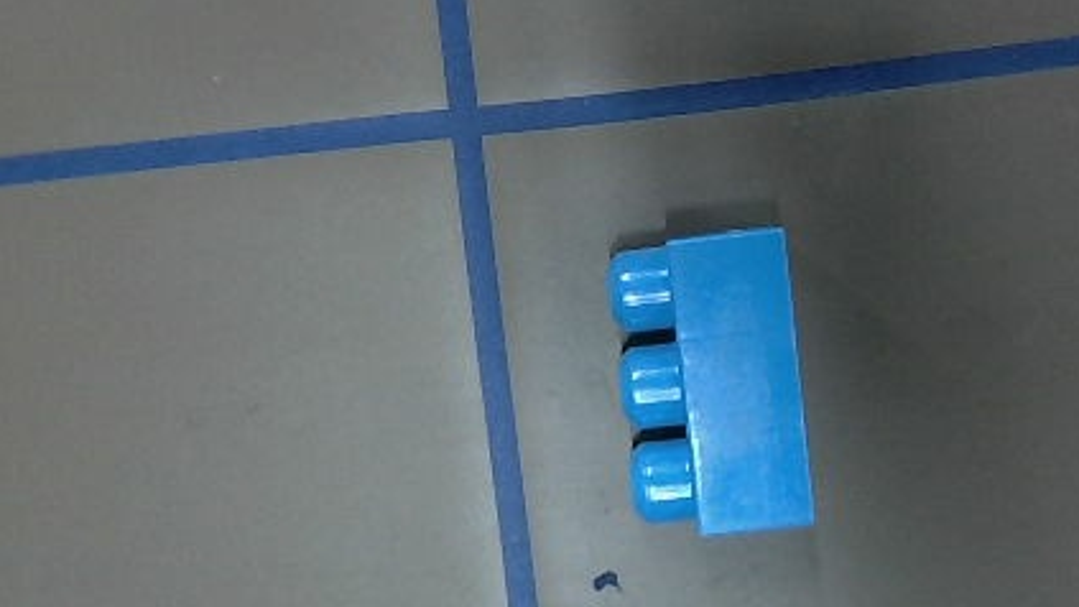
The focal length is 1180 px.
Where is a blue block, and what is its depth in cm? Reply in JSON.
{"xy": [715, 388], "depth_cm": 37.4}
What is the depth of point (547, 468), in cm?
40.8
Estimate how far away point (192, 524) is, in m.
0.41
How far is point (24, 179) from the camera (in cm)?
40.2
